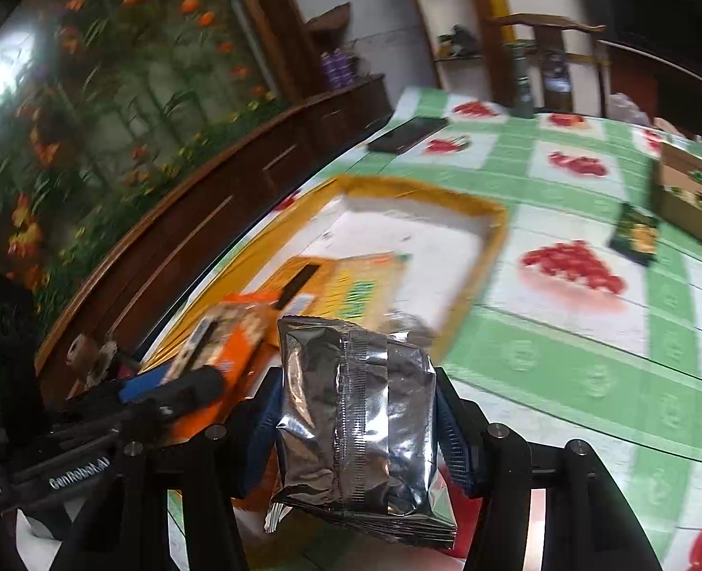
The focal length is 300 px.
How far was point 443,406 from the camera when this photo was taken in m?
0.095

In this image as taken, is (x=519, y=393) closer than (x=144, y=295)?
Yes

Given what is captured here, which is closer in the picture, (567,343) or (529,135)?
(567,343)

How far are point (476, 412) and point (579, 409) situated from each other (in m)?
0.105

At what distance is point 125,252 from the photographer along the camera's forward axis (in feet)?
2.416

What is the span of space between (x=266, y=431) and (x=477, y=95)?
1665 mm

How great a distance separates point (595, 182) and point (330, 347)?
0.363 meters

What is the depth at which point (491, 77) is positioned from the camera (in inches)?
41.10

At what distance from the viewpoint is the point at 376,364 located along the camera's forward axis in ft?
0.349

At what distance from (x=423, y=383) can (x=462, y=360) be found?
86 mm

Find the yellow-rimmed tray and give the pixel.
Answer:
(487, 249)

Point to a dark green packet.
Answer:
(635, 234)

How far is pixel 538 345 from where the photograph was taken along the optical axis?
0.163 meters

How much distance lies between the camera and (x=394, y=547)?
0.360 feet

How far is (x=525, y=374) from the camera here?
0.504 ft

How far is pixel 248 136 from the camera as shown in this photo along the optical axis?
1041mm

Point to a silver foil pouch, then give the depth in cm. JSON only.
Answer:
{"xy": [357, 419], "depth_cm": 9.5}

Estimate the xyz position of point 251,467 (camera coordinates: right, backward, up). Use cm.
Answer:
(-2.9, -7.1, -5.2)

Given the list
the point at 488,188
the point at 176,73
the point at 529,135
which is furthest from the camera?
the point at 176,73

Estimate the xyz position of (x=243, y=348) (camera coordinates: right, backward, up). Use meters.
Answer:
(-0.063, -0.164, -0.036)
